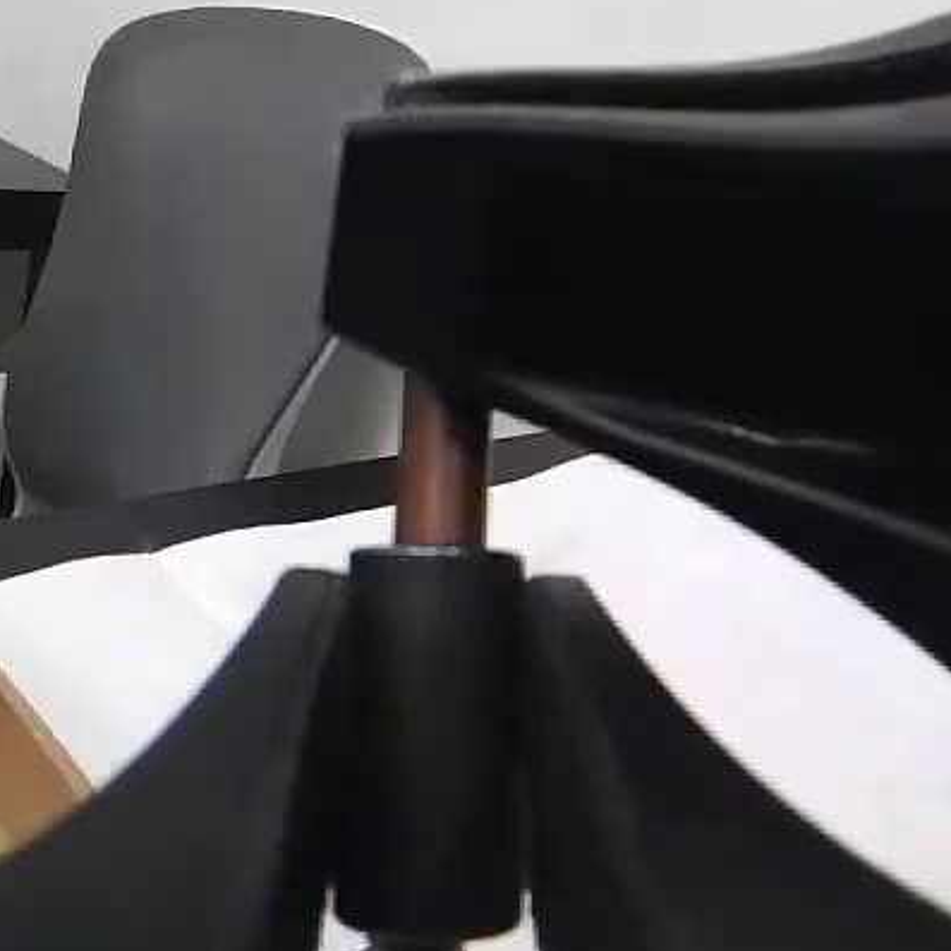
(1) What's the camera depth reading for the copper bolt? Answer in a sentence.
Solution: The estimated depth of the copper bolt from the camera is 11.6 cm.
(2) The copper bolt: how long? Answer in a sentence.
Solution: Based on the photo, the length of the copper bolt is estimated at 1.4 cm.
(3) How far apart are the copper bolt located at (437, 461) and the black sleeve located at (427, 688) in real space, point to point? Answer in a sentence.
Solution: distance from the copper bolt to the black sleeve is roughly 2.2 cm
